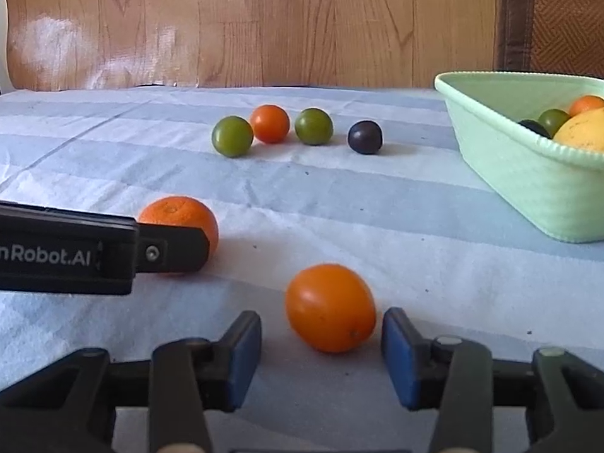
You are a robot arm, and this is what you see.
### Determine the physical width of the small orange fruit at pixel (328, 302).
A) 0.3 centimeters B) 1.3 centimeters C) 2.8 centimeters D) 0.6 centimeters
C)

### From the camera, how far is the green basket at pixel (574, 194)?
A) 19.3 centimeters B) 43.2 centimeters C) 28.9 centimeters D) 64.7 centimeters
A)

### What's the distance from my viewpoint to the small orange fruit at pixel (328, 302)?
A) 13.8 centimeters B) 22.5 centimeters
A)

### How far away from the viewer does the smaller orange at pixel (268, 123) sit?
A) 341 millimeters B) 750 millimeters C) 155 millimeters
A)

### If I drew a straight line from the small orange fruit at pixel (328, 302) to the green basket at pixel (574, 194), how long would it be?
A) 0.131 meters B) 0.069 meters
A)

